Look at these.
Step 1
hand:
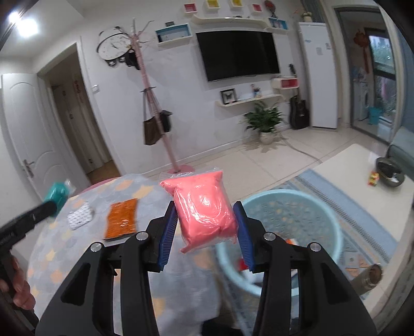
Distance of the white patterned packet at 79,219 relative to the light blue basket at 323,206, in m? 0.61 metres
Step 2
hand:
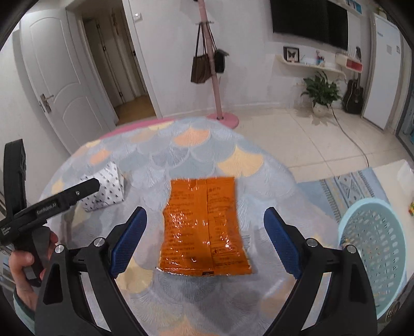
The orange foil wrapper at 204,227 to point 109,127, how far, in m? 2.34 metres
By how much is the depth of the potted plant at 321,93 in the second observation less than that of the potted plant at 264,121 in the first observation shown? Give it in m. 0.55 metres
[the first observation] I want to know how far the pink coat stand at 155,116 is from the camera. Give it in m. 1.45 metres
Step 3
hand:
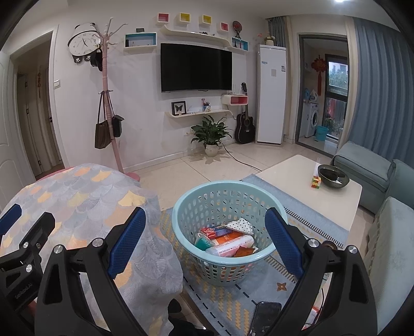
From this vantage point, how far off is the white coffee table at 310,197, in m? 0.75 metres
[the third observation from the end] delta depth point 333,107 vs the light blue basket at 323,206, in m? 1.43 metres
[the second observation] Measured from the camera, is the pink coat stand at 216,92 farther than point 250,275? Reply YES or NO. YES
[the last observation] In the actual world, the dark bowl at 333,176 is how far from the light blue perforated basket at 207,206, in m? 0.96 metres
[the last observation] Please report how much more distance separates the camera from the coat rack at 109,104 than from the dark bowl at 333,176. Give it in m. 0.38 metres
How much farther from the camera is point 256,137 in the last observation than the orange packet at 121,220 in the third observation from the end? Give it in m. 2.35 metres
